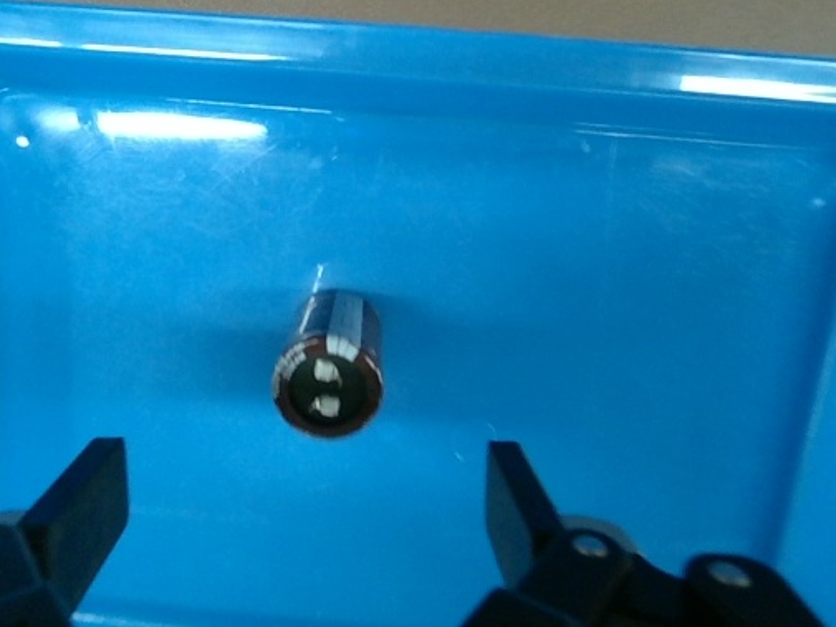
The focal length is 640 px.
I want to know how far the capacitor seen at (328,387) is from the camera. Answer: It's about 17.3 cm away.
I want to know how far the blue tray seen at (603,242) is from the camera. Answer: It's about 20.9 cm away.
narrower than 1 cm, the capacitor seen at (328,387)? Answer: no
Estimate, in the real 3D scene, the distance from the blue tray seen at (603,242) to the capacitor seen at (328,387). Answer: 10.4 cm
